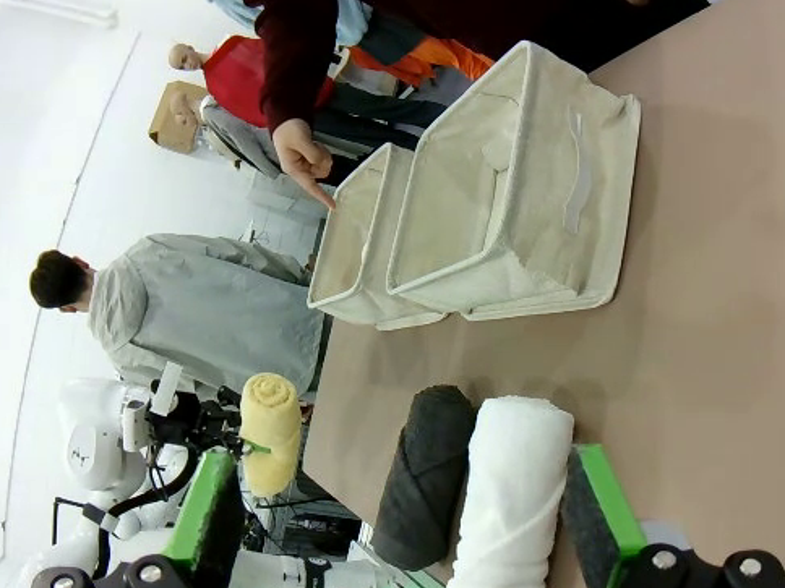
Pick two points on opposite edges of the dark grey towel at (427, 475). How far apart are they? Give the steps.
Real size ~ 21.4 cm
Edges: (403, 569), (451, 385)
Size in the image = sqrt((451 - 403)**2 + (569 - 385)**2) = 190 px
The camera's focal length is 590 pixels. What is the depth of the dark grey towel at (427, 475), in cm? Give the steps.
Depth = focal length * real size / size in the image = 590 * 21.4 / 190 = 66.5 cm
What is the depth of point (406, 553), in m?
0.610
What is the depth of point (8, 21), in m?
3.867
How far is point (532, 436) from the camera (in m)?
0.468
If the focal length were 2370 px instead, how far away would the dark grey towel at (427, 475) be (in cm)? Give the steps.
Depth = focal length * real size / size in the image = 2370 * 21.4 / 190 = 266.9 cm
